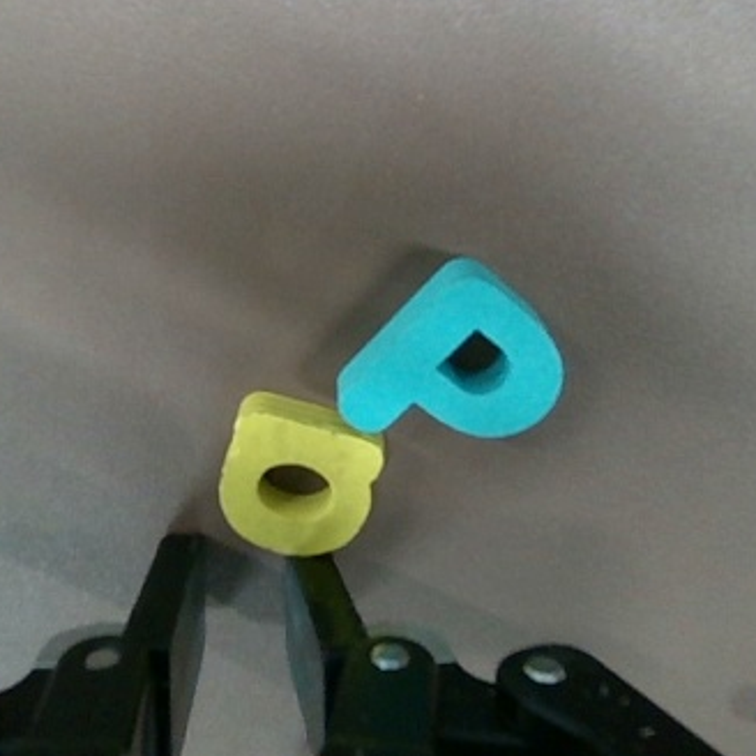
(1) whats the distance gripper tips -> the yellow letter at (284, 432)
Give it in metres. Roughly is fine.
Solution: 0.05 metres.
